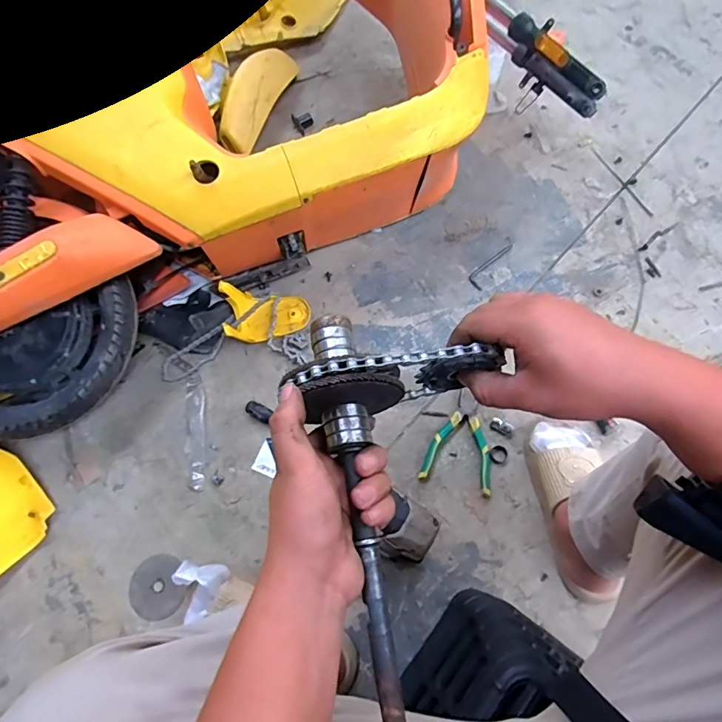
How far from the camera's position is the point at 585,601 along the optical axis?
28.05 inches

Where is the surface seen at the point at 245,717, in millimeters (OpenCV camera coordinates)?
(-59, 182, 239)

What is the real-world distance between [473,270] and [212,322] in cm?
53.6

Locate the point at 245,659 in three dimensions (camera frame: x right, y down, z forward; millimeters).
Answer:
(-63, 163, 255)

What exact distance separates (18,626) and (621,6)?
1879mm

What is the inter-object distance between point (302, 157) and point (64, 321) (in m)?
0.484

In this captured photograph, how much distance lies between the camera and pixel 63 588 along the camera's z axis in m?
0.766

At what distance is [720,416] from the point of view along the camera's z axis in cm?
26.9

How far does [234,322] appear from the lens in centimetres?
93.5

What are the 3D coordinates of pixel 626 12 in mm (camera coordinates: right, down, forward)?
(685, -899, 1205)

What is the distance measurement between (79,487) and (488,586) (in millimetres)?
732

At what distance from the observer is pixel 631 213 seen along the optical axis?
0.980m

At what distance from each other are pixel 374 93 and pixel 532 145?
41.8cm

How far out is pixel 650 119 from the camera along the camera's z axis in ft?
3.503

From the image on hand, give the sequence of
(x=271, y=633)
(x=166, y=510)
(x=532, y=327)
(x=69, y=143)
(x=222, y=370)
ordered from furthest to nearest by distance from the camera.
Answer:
(x=222, y=370) > (x=166, y=510) > (x=69, y=143) > (x=532, y=327) > (x=271, y=633)

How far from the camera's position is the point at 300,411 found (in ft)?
1.012

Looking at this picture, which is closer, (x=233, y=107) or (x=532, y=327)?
(x=532, y=327)

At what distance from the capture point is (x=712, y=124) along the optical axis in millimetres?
1061

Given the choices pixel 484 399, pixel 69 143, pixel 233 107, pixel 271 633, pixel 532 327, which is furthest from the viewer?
pixel 233 107

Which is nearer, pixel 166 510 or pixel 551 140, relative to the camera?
pixel 166 510

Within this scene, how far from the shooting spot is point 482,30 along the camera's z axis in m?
0.798

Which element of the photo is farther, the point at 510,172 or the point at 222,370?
the point at 510,172

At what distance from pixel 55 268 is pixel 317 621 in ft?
2.238
